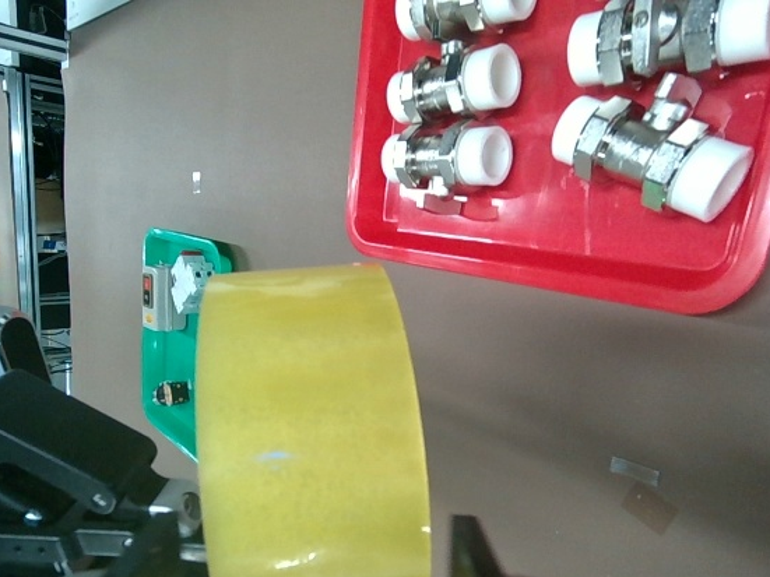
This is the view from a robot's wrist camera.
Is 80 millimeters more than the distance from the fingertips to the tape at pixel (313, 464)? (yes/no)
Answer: yes
